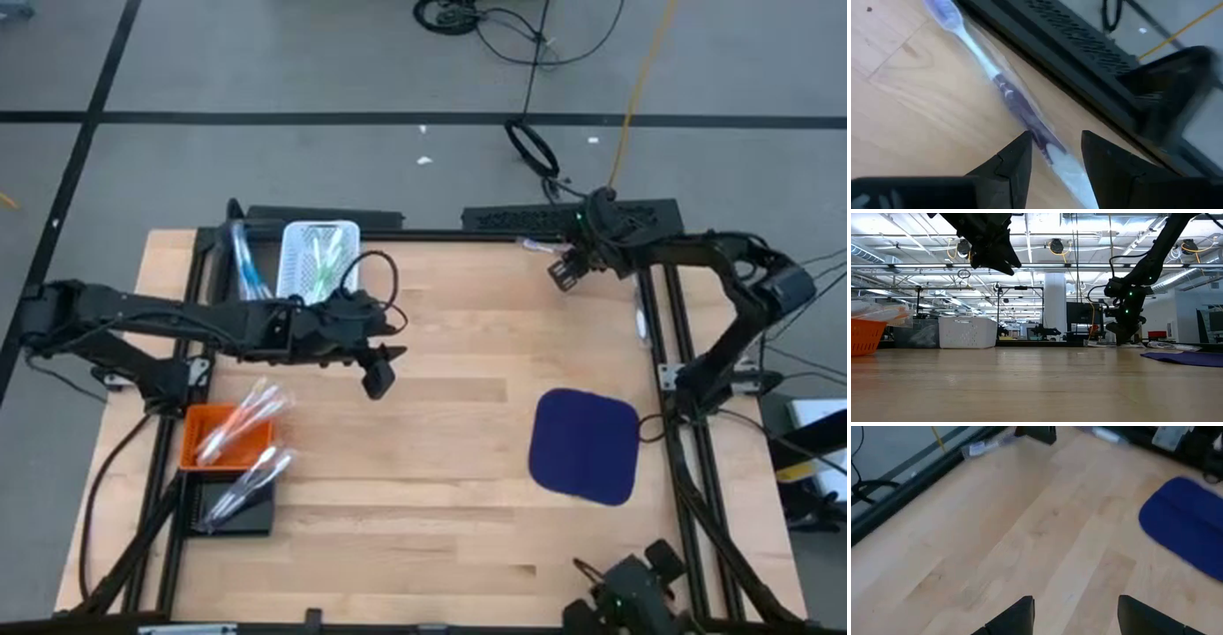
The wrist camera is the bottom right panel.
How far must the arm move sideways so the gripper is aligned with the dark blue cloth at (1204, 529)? 24.3 cm to the right, approximately.
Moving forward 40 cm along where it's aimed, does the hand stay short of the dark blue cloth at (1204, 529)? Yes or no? no
